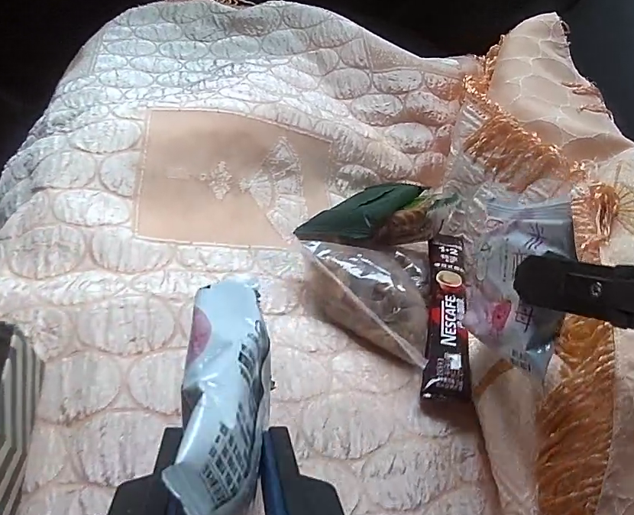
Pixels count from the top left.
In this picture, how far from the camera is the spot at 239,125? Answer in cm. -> roughly 30.3 cm
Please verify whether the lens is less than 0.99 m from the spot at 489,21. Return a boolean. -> true
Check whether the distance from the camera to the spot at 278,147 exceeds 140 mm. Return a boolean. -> true
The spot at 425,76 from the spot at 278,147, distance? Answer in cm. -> roughly 16.6 cm
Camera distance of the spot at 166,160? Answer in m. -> roughly 0.272 m
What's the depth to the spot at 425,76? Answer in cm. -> roughly 38.6 cm
